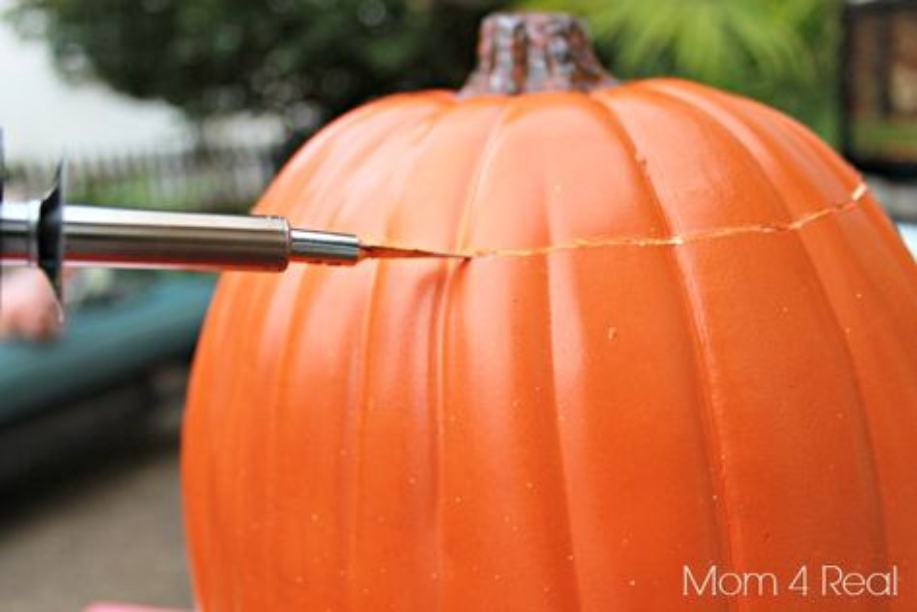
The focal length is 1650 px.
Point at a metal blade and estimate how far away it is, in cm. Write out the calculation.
Position in the image: (405, 252)
Endpoints: (360, 250), (469, 256)
Size in the image = sqrt((469 - 360)^2 + (256 - 250)^2) = 109 px
Real size ≈ 2.8 cm
Depth = focal length * real size / size in the image = 1650 * 2.8 / 109 = 42.4 cm
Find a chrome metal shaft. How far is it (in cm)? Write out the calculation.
Position in the image: (173, 239)
Endpoints: (62, 235), (289, 244)
Size in the image = sqrt((289 - 62)^2 + (244 - 235)^2) = 227 px
Real size ≈ 5.2 cm
Depth = focal length * real size / size in the image = 1650 * 5.2 / 227 = 37.8 cm
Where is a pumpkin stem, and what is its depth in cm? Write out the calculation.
Position in the image: (534, 57)
Endpoints: (478, 57), (596, 59)
Size in the image = sqrt((596 - 478)^2 + (59 - 57)^2) = 118 px
Real size ≈ 3.6 cm
Depth = focal length * real size / size in the image = 1650 * 3.6 / 118 = 50.3 cm
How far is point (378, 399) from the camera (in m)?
0.433
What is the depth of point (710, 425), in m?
0.420
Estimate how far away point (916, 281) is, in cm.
45.8
